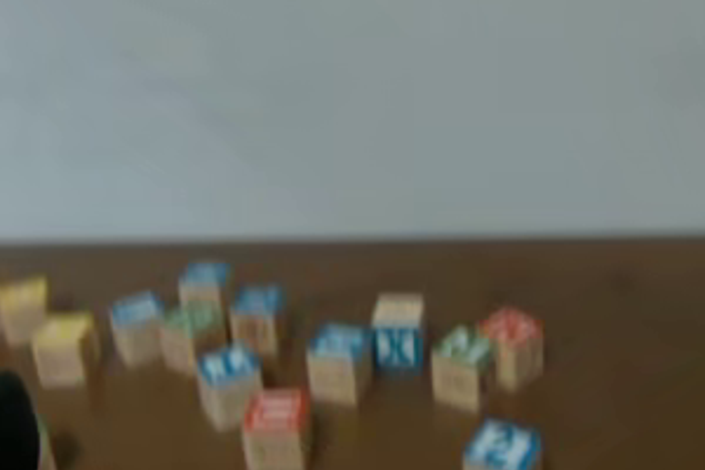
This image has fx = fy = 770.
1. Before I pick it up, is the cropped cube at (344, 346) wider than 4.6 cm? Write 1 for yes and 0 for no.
0
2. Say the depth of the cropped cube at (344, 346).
About 0.451 m
